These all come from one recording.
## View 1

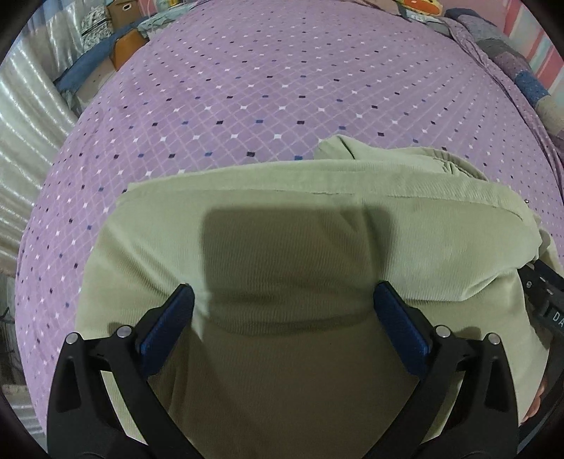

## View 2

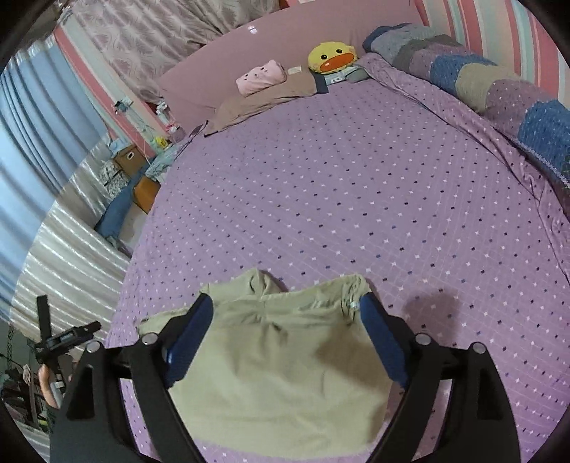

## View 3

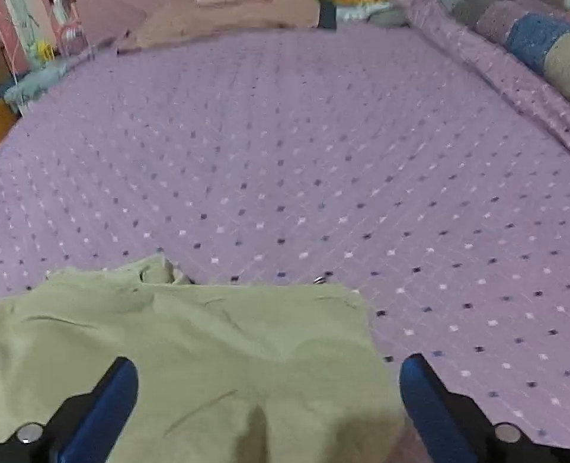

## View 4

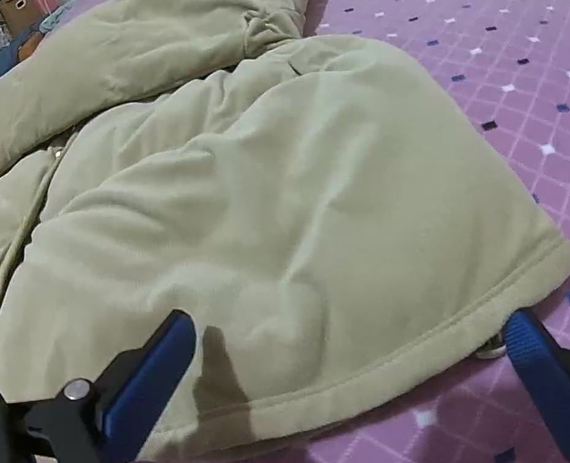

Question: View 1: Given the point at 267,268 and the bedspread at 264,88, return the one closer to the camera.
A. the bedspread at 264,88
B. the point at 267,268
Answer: B. the point at 267,268

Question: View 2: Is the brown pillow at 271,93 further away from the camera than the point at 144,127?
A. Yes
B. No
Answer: B. No

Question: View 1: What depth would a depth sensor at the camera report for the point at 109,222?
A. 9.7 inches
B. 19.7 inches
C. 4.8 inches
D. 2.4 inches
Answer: C. 4.8 inches

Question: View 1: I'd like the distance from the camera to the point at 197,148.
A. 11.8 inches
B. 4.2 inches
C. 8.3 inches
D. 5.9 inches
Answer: C. 8.3 inches

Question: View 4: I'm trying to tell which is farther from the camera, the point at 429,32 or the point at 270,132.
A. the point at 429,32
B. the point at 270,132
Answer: A. the point at 429,32

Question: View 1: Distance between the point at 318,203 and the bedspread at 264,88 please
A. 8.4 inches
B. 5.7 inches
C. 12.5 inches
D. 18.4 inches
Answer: A. 8.4 inches

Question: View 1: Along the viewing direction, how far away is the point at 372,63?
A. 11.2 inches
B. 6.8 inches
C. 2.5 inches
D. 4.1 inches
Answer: A. 11.2 inches

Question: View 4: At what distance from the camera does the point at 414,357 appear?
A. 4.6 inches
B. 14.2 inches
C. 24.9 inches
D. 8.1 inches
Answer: A. 4.6 inches

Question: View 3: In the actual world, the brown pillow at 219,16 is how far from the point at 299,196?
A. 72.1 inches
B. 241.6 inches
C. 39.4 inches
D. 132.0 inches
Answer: C. 39.4 inches

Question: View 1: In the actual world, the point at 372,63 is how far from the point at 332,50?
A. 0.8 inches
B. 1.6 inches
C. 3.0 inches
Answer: C. 3.0 inches

